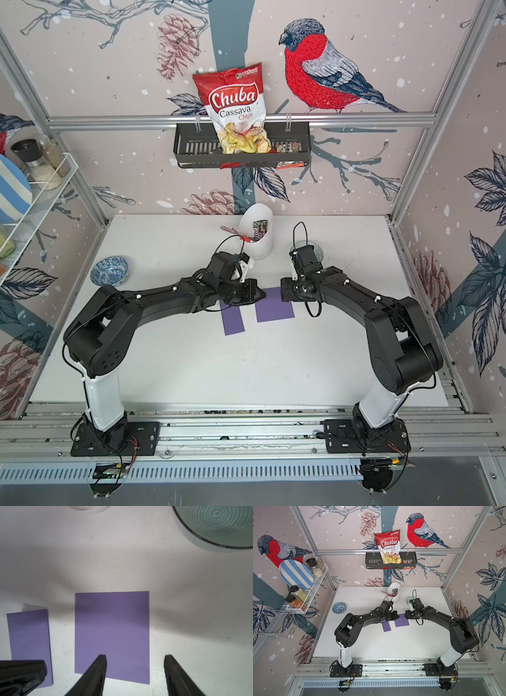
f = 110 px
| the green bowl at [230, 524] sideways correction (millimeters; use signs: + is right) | +101 |
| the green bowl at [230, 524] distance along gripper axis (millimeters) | 74 |
